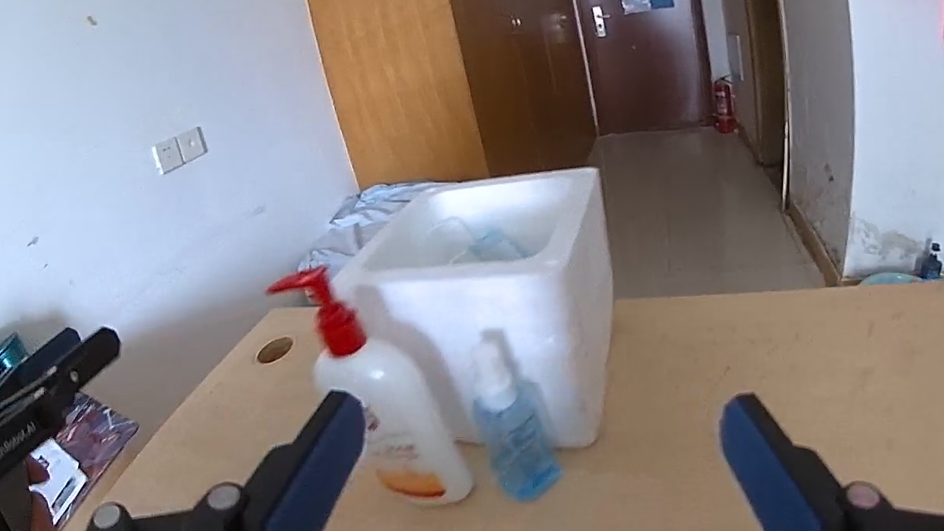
If the pump soap bottle at column 413, row 456 were slid to the white foam box at column 550, row 302, which way would it move in the image, down or up?
up
Is the small blue spray bottle at column 507, row 410 over 2.7 inches wide? Return a boolean.
False
What is the camera-frame offset (left/right, up/down, forward/back) of the white foam box at column 550, row 302 relative to the small blue spray bottle at column 507, row 410? In inches, please. Roughly is fine. Positive means right and down and forward.
[1, -3, 0]
